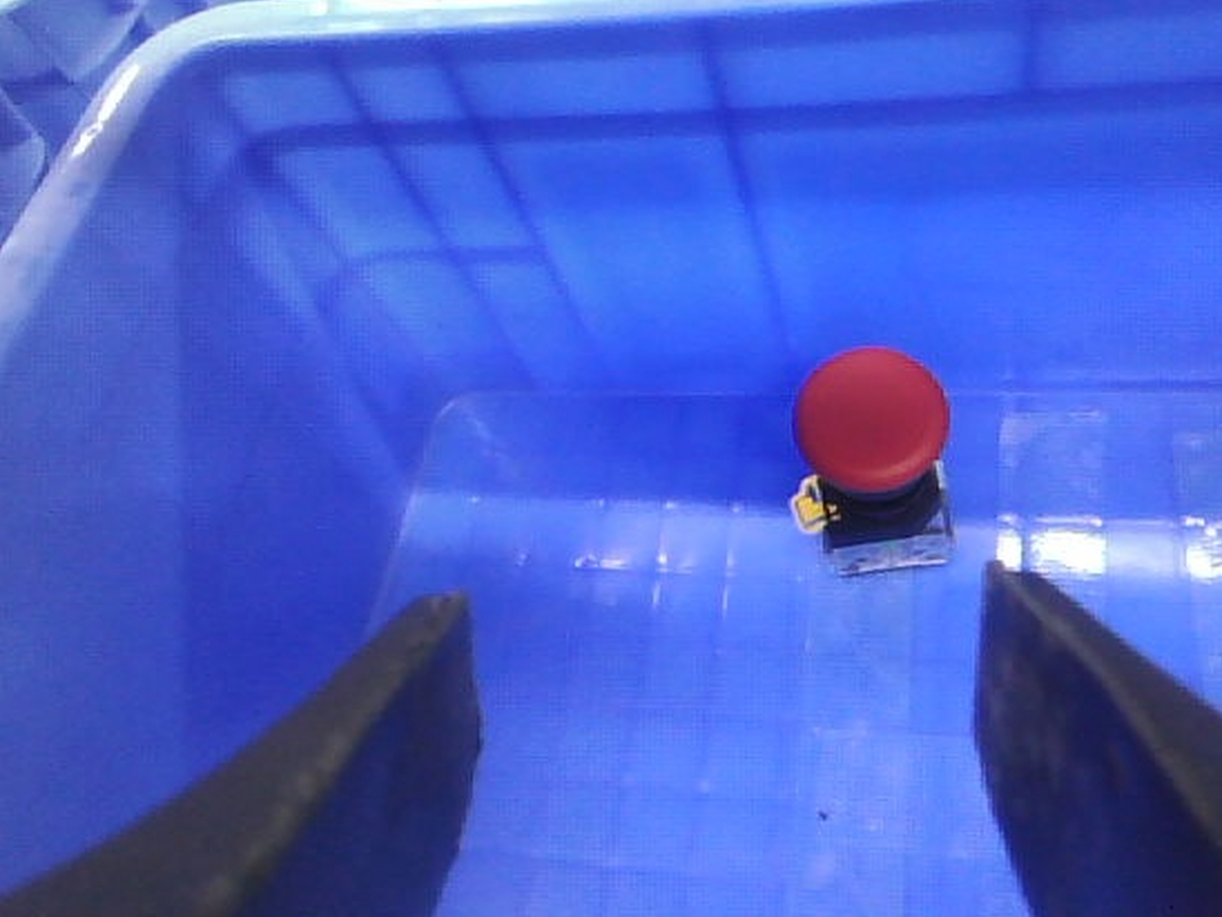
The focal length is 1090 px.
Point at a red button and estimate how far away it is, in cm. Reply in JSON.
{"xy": [870, 411], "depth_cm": 26.2}
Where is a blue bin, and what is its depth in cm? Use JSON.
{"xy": [400, 297], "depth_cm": 33.3}
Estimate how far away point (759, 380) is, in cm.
34.8
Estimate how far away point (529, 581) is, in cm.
33.6
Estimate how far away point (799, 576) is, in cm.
32.0
